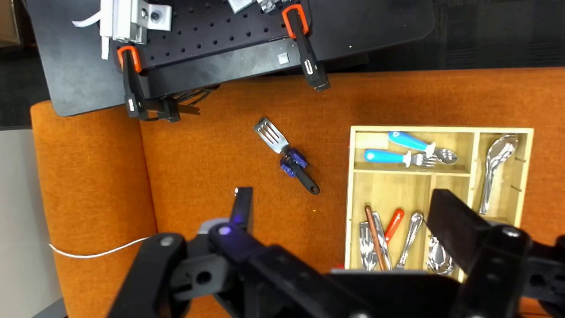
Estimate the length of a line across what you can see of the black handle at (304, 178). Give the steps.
Physical size ~ 9.4 cm
Edge pixels: (291, 164), (318, 193)
Size in the image = sqrt((318 - 291)**2 + (193 - 164)**2) = 40 px
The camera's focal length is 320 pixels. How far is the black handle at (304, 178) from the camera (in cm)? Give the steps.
Depth = focal length * physical size / size in the image = 320 * 9.4 / 40 = 75.2 cm
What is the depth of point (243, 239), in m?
0.110
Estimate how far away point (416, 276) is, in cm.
9.6
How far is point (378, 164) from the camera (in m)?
0.564
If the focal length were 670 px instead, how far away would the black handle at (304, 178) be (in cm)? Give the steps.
Depth = focal length * physical size / size in the image = 670 * 9.4 / 40 = 157.4 cm
